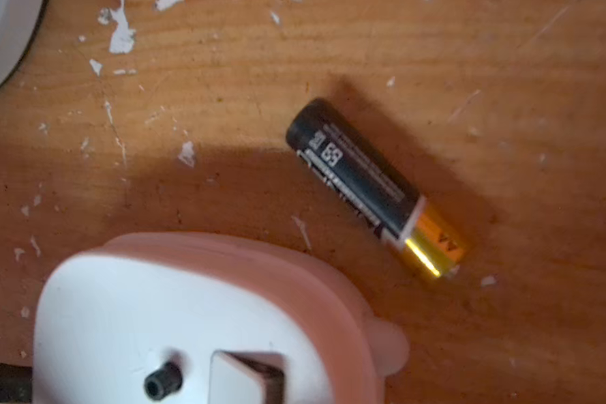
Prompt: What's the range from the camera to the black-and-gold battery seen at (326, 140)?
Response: Approximately 4.2in.

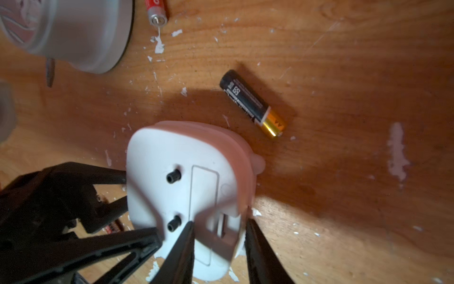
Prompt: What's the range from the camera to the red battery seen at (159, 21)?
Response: Approximately 4.9in.

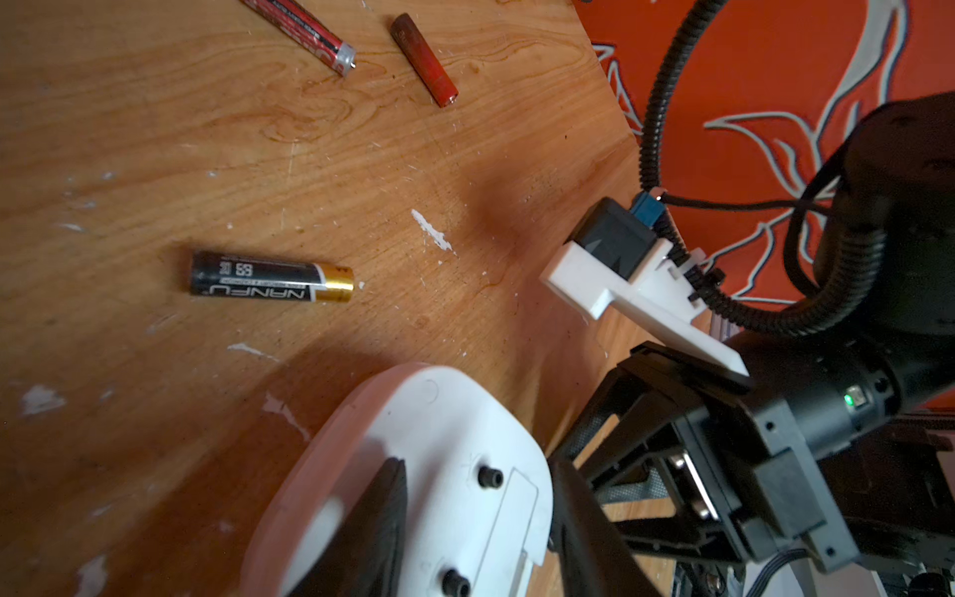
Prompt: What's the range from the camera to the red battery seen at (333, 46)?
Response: Approximately 6.1in.

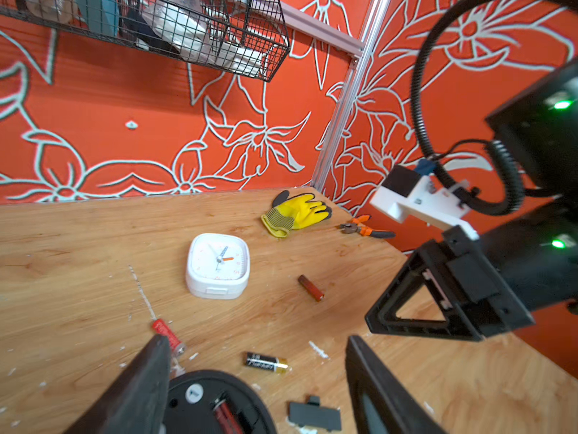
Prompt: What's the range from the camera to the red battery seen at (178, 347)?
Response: Approximately 10.6in.

